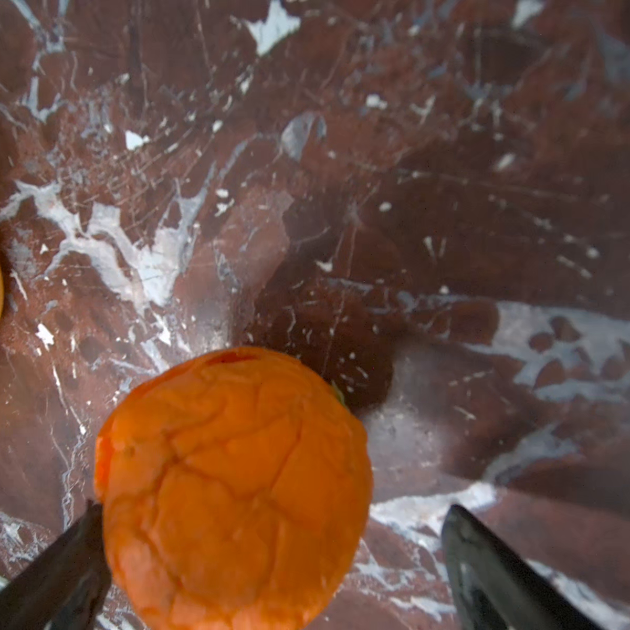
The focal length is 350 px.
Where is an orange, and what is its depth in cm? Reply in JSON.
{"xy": [235, 478], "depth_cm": 7.4}
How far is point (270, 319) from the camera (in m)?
0.111
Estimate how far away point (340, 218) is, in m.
0.093
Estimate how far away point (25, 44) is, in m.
0.109
